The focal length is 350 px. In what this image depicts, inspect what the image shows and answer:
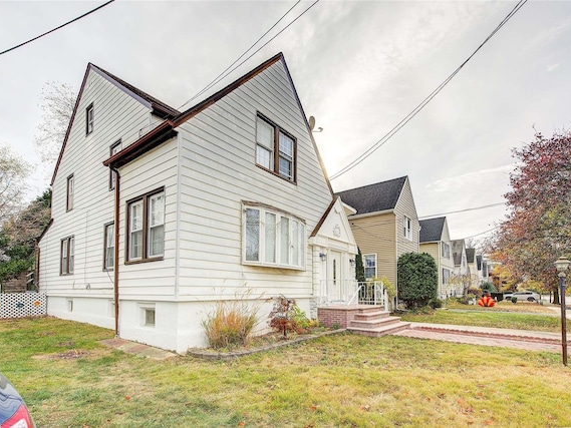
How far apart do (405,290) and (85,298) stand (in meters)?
14.3

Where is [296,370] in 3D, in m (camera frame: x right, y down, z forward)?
(0.19, 2.65, 5.91)

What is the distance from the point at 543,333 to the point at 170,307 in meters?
11.4

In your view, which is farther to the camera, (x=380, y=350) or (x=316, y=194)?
(x=316, y=194)

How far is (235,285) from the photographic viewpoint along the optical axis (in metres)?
8.65

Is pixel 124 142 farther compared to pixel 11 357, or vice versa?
pixel 124 142

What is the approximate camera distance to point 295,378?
540cm

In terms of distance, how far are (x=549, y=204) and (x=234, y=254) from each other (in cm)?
1189

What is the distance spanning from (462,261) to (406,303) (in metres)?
27.6

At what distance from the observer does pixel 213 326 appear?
761 cm

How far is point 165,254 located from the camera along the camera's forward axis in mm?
7783

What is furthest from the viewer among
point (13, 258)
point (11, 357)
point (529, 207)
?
point (13, 258)

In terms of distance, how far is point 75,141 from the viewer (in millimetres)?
14098

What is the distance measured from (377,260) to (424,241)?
11776 millimetres

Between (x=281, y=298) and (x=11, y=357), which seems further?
(x=281, y=298)

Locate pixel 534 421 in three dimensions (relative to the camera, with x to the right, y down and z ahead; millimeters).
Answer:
(2861, 2387, 3893)

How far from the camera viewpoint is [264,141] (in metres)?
10.4

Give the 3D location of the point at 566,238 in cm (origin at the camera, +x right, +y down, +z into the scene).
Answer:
(1037, 89, 1244)

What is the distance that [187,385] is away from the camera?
5.19 metres

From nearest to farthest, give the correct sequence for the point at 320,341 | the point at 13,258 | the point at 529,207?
the point at 320,341, the point at 529,207, the point at 13,258

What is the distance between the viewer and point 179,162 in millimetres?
7703

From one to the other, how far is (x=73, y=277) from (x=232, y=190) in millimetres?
7865

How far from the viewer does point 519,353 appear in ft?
25.0
